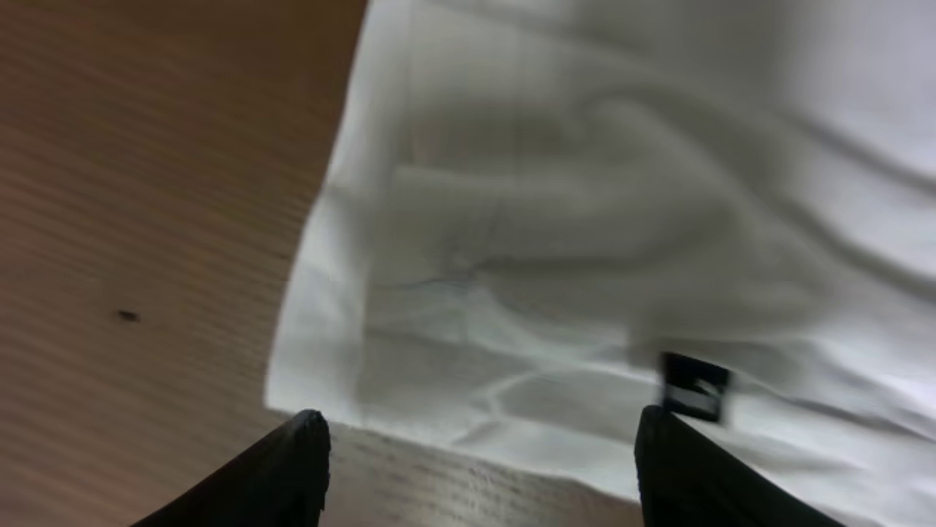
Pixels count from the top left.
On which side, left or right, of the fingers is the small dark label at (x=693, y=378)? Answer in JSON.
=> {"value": "right"}
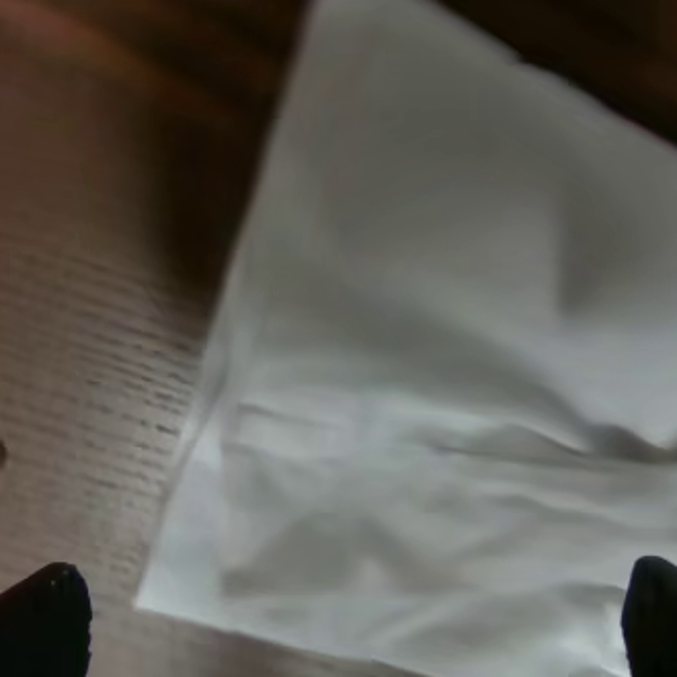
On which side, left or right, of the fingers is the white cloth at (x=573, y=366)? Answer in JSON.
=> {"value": "right"}
